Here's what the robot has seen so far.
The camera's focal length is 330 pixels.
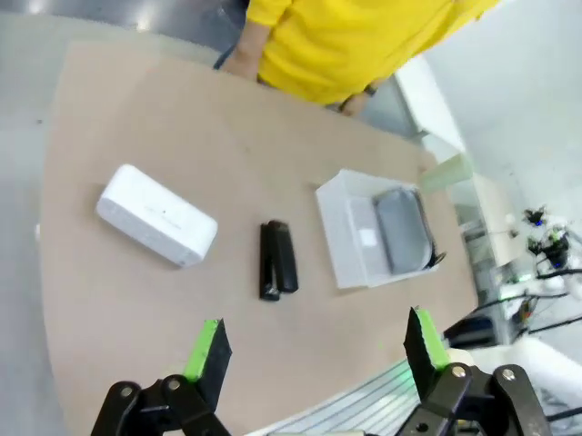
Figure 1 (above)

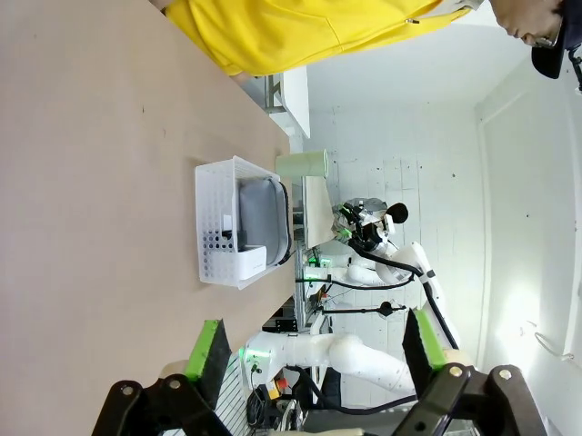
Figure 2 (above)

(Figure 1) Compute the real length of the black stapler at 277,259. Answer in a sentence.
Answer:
Physically, the black stapler at 277,259 is about 119 mm in length.
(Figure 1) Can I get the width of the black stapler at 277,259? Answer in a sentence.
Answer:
The real-world width of the black stapler at 277,259 is close to 52 mm.
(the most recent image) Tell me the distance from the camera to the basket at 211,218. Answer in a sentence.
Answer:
The distance from the camera to the basket at 211,218 is 521 mm.
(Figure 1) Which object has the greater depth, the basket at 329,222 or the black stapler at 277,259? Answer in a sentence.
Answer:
Of the pair the basket at 329,222 and the black stapler at 277,259, the one farther out is the basket.
